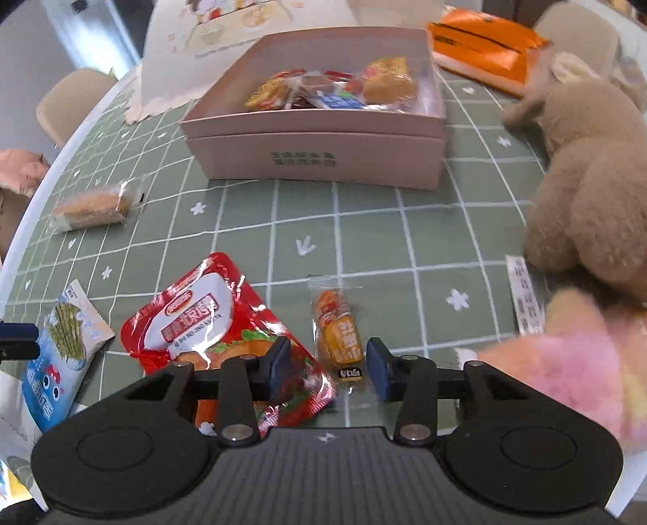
how far away is the spot at pixel [390, 267] from the camera in this shot Answer: Approx. 191 mm.
Camera distance of the spot at pixel [568, 313]? Answer: Approx. 115 mm.
Of the spot at pixel [576, 176] and the spot at pixel [499, 173], is the latter farther from the camera? Answer yes or no. Answer: Yes.
Does the camera see the spot at pixel [560, 244] at a greater distance than the spot at pixel [309, 259]? Answer yes or no. Answer: No.
What is the depth value of the spot at pixel [411, 165]? Answer: Approx. 196 mm.
Estimate, in the real 3D scene, the distance from the spot at pixel [411, 165] to the spot at pixel [309, 259]. Answer: Approx. 97 mm.
